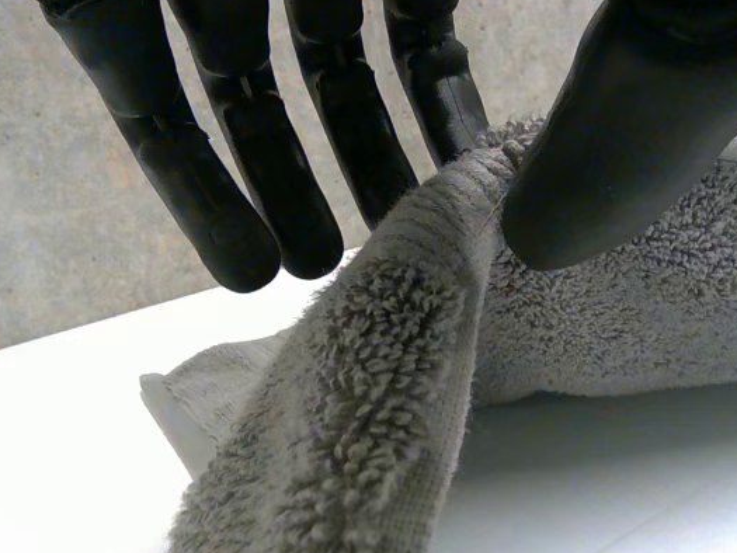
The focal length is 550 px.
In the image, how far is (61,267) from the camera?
59.6 cm

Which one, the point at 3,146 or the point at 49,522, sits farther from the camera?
the point at 3,146

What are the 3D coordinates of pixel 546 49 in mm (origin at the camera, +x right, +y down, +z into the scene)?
(252, -321, 766)

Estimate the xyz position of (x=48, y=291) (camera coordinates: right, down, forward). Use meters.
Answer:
(-0.336, 0.016, 0.595)

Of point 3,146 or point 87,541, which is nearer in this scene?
point 87,541

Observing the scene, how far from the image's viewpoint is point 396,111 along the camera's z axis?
0.702m

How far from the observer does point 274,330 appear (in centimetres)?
48.4

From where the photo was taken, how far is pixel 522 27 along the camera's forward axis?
745 mm

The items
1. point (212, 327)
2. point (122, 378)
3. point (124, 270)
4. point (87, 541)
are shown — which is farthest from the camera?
point (124, 270)

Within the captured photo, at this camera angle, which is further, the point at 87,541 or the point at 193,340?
the point at 193,340

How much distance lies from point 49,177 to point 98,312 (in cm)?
14.9

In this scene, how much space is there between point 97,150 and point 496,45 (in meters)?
0.511

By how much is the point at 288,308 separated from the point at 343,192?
213mm

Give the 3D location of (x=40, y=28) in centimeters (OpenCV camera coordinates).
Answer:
(-31.7, -24.0, 55.0)

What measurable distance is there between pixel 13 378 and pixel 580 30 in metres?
0.815

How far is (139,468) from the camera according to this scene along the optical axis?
0.317 metres

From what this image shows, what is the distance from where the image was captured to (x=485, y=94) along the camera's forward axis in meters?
0.744

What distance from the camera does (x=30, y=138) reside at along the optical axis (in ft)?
1.851

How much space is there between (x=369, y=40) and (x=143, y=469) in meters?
0.548

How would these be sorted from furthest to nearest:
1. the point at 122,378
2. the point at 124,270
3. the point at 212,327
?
the point at 124,270 > the point at 212,327 > the point at 122,378

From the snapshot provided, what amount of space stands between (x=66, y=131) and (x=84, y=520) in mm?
429

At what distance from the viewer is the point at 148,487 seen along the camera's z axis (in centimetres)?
29.8

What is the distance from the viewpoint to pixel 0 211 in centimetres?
56.7
